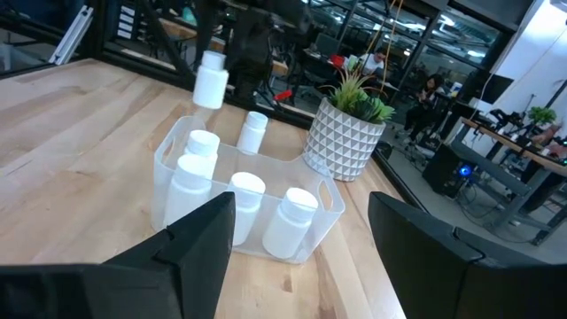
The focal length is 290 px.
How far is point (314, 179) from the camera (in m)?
0.391
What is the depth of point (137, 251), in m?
0.062
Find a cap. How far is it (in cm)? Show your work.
Pixel: (204, 142)
Edges: (188, 140), (218, 146)
Apparent size = sqrt((218 - 188)^2 + (146 - 140)^2) = 31 px
Actual size: about 2.9 cm
Depth = focal length * actual size / apparent size = 290 * 2.9 / 31 = 27.1 cm
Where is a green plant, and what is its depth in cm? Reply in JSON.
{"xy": [542, 115], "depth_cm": 266.2}
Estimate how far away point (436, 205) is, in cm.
285.7
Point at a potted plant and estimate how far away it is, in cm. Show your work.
Pixel: (353, 114)
Edges: (318, 110), (378, 141)
Apparent size = sqrt((378 - 318)^2 + (141 - 110)^2) = 68 px
Actual size: about 12.5 cm
Depth = focal length * actual size / apparent size = 290 * 12.5 / 68 = 53.3 cm
